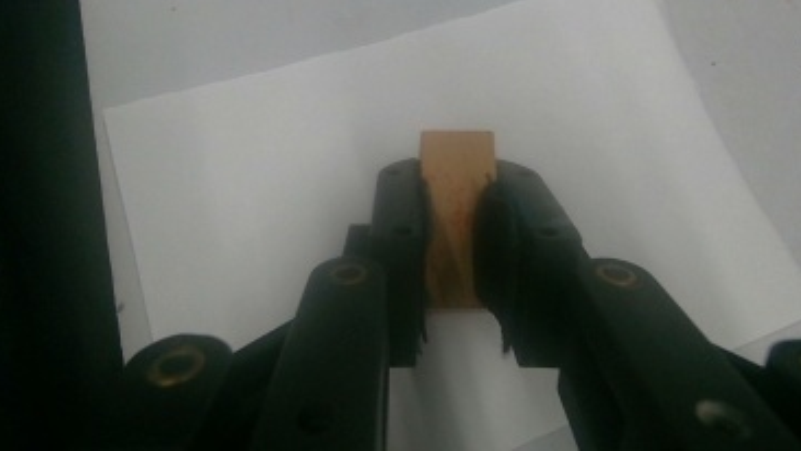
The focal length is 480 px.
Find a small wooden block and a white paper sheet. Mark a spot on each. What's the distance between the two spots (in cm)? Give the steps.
Small wooden block: at (456, 206), depth ≈ 9.3 cm
White paper sheet: at (281, 178), depth ≈ 11.6 cm
Difference across the image ≈ 4.1 cm
Depth difference = 11.6 - 9.3 = 2.3 cm
Straight-line distance = √(difference across the image² + depth difference²) = √(4.1² + 2.3²) = 4.7 cm
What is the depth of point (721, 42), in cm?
13.8
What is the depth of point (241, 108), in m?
0.120
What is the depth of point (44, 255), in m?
0.106
